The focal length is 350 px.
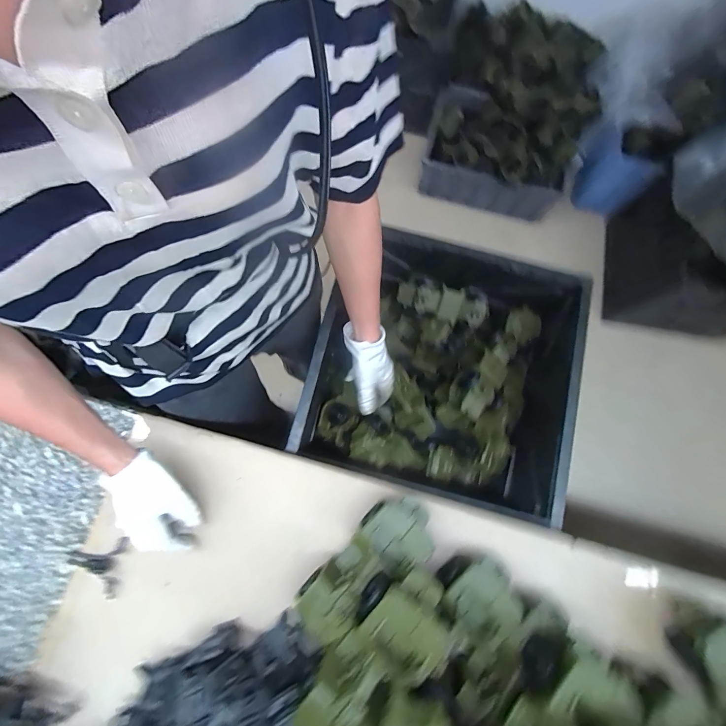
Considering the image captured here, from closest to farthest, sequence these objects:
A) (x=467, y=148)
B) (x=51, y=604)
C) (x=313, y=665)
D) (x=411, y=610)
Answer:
(x=411, y=610), (x=313, y=665), (x=51, y=604), (x=467, y=148)

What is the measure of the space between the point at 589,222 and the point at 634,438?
84.5 cm

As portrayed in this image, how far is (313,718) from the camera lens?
0.346m

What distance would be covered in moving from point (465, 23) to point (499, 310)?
1109 mm

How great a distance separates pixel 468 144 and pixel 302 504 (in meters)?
1.265

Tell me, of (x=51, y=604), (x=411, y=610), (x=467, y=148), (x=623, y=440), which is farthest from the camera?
(x=623, y=440)

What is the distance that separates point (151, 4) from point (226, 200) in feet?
0.292

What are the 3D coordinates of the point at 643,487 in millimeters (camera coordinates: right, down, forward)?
(1063, 473, 1316)

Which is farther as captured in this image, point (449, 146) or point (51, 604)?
point (449, 146)

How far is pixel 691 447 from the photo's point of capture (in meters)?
1.306

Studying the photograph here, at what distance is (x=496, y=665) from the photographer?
16.13 inches

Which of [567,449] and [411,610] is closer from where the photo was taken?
[411,610]

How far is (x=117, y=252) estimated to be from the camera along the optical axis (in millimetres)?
213

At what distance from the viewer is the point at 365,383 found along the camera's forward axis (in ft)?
1.767

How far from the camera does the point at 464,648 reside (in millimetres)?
421

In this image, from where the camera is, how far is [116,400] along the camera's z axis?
511 mm

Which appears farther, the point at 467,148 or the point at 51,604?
the point at 467,148

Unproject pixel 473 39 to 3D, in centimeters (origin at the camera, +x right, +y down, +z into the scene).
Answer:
(36.7, -107.9, 115.7)

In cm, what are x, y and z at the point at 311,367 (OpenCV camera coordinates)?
(-8.4, 0.8, 56.3)

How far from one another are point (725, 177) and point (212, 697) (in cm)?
143.1

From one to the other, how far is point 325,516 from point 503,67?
58.61 inches

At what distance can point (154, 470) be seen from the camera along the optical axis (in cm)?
41.9

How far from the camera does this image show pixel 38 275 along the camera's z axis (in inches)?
7.54
